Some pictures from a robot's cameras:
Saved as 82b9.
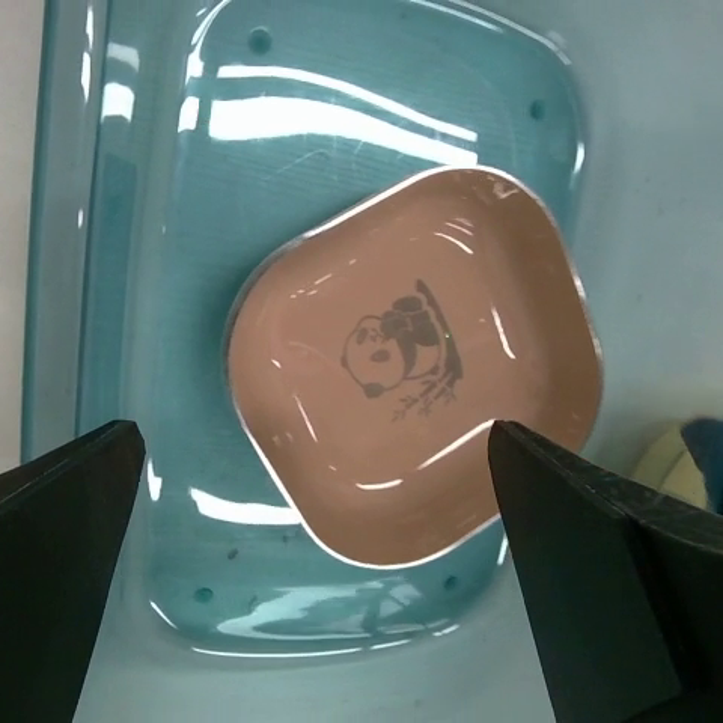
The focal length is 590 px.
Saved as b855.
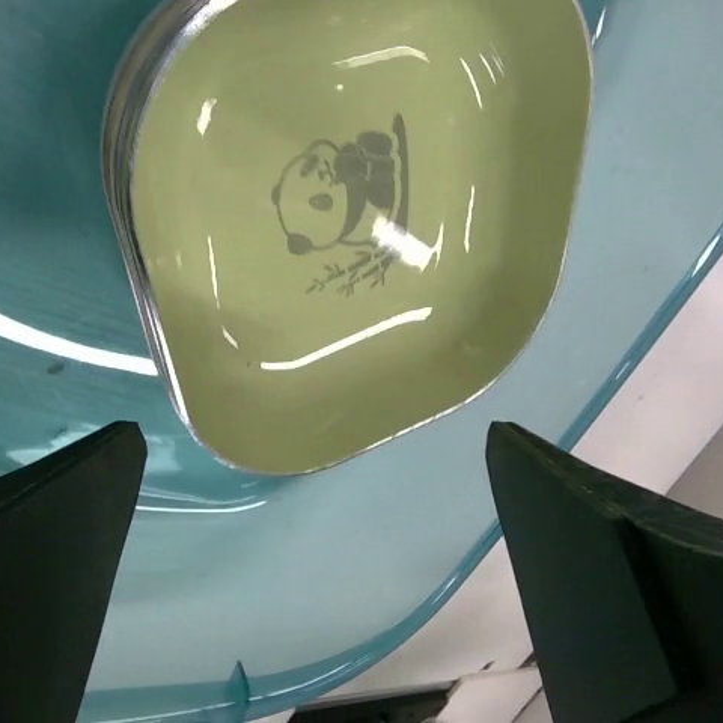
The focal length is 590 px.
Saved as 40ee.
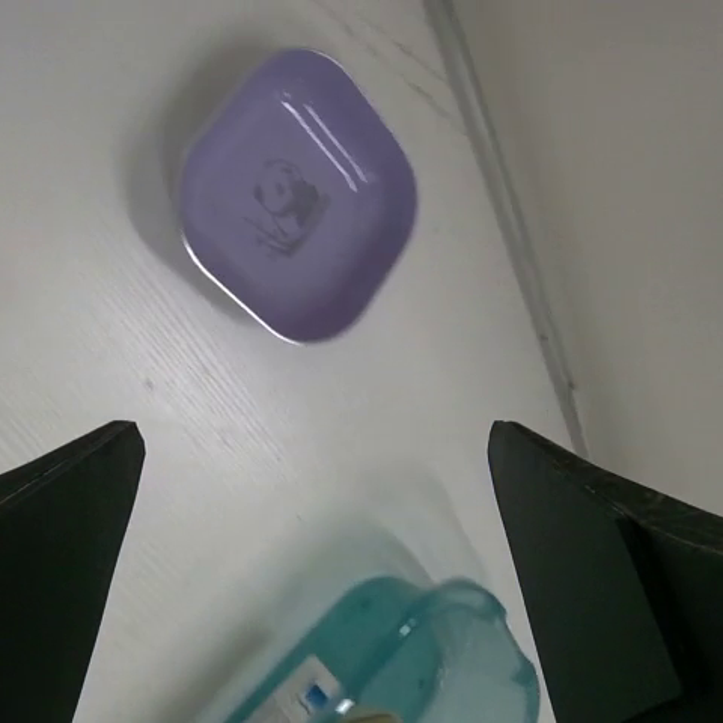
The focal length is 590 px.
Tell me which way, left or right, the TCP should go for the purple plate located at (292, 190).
left

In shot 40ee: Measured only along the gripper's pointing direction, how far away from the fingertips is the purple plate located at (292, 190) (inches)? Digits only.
8.7

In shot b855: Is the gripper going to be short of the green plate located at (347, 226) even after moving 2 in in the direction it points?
Yes

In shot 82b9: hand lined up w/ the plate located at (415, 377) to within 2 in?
No

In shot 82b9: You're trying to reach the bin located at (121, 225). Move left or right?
left

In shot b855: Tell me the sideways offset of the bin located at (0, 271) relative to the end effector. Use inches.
left: 3.7

